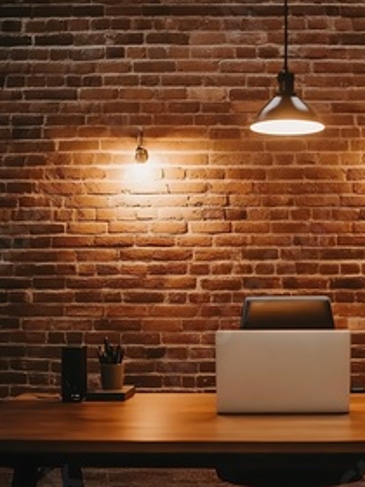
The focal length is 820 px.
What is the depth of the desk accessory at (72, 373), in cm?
316.2
